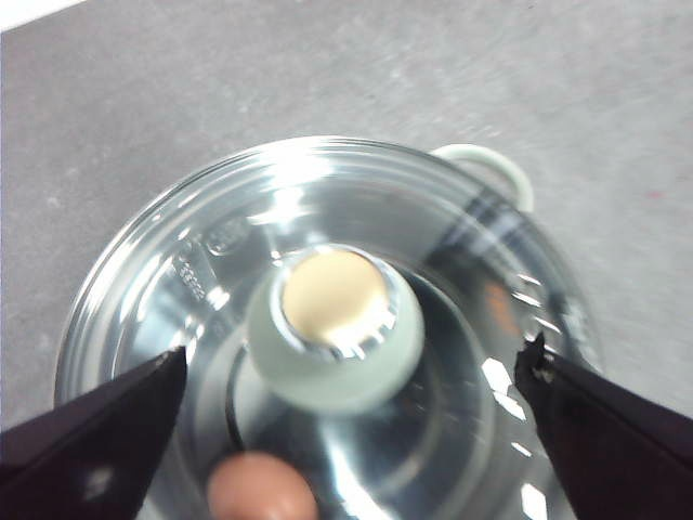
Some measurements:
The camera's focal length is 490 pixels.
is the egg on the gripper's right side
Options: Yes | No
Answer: No
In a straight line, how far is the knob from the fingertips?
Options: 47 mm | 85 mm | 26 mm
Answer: 47 mm
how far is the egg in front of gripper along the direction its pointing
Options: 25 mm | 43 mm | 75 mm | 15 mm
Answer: 75 mm
